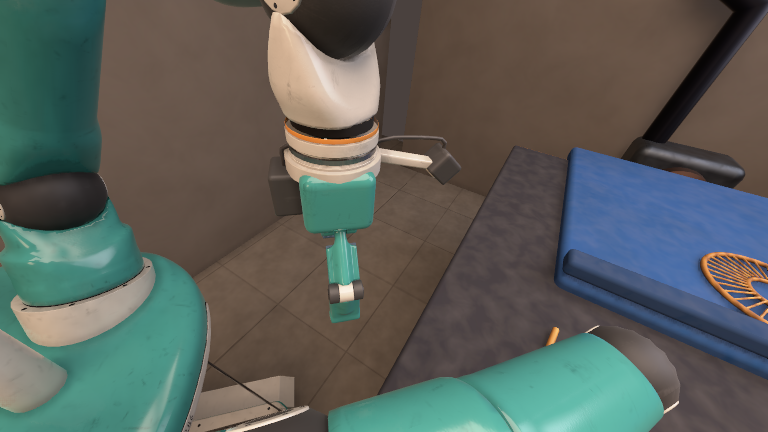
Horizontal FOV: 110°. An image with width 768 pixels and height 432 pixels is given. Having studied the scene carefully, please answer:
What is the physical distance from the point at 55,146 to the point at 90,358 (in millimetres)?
285

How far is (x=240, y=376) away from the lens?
1.155 metres

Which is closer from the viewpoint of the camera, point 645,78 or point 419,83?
point 645,78

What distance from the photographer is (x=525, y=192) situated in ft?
3.093

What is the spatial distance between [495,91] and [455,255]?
5.573ft

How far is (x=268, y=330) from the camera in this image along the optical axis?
1.316 meters

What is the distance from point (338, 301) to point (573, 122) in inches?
84.59

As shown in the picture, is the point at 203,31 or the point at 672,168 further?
the point at 672,168

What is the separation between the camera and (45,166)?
331 mm

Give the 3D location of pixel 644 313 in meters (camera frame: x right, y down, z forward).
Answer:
(0.542, 0.203, 0.565)

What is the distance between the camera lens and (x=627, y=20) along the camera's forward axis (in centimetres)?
144.0

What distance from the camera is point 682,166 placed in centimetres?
139.7

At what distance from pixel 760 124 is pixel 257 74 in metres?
2.580

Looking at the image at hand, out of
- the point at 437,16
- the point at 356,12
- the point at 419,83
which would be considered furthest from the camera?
the point at 419,83

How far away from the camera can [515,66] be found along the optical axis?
70.61 inches

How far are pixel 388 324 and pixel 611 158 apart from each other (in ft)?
4.134

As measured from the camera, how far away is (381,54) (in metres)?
2.217

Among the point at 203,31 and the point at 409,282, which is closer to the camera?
the point at 203,31

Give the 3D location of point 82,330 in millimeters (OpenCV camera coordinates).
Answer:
(-429, 163, 386)

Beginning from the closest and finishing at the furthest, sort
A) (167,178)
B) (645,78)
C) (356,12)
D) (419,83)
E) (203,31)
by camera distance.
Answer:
(356,12) → (203,31) → (167,178) → (645,78) → (419,83)

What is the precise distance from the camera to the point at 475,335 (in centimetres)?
52.3

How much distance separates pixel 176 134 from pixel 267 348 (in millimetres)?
1027

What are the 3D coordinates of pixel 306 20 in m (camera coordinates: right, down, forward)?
(-0.035, -0.089, 0.124)
